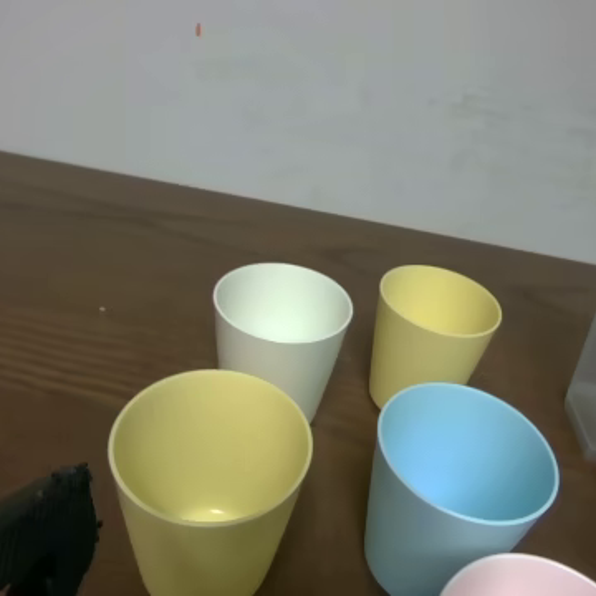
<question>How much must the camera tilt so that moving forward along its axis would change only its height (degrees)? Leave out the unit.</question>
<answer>57</answer>
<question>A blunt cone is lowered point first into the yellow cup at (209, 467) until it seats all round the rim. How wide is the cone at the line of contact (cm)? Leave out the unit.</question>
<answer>7.3</answer>
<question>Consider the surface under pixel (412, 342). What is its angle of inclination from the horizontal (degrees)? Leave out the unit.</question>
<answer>82</answer>
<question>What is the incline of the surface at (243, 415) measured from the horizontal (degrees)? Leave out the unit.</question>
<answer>78</answer>
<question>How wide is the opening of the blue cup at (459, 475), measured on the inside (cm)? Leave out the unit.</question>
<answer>7.1</answer>
